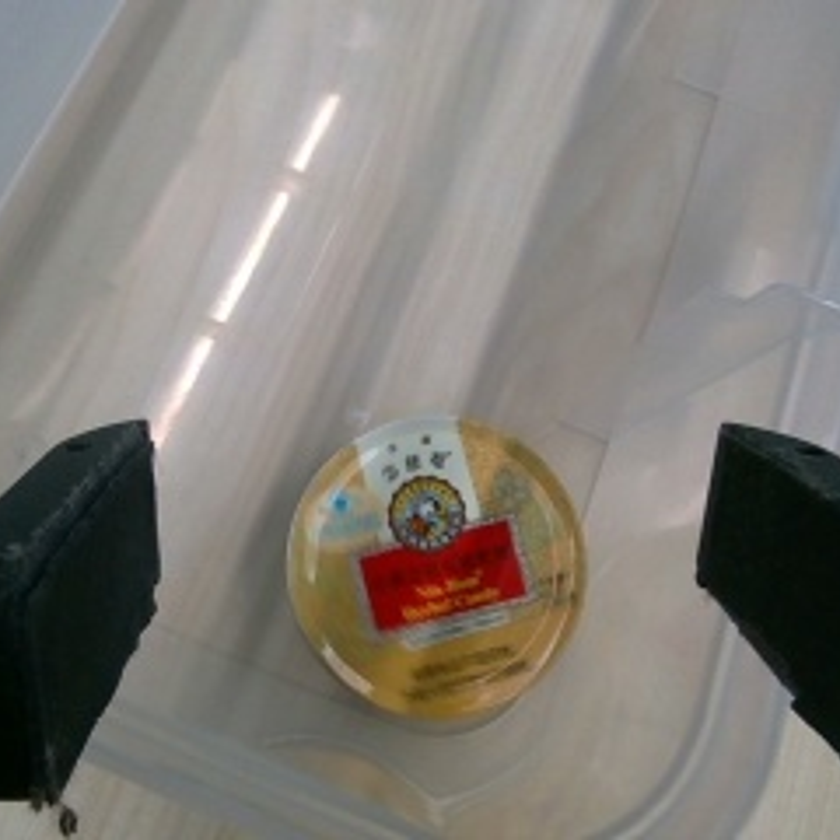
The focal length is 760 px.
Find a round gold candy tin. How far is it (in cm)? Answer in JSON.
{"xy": [439, 544], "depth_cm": 17.7}
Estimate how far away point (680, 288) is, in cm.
22.8
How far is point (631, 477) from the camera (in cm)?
21.2
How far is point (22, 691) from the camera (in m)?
0.066
